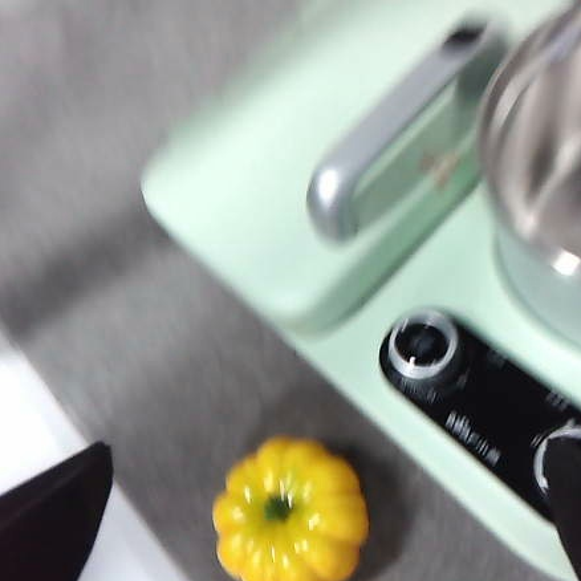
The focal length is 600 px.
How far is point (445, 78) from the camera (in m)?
0.288
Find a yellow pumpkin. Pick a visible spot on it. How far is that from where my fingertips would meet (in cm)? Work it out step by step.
Where the fingertips would meet: pixel (332, 460), depth: about 12.3 cm
Yellow pumpkin: pixel (292, 524), depth: about 29.3 cm
Forward = object depth - fingertip depth = 29.3 - 12.3 = 17.0 cm
Right of the fingertips: about -1.8 cm
Down from the fingertips: about 7.2 cm
Total distance = sqrt(forward^2 + right^2 + down^2) = sqrt(17.0^2 + (-1.8)^2 + 7.2^2) = 18.5 cm
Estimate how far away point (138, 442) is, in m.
0.402
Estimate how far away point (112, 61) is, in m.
0.579
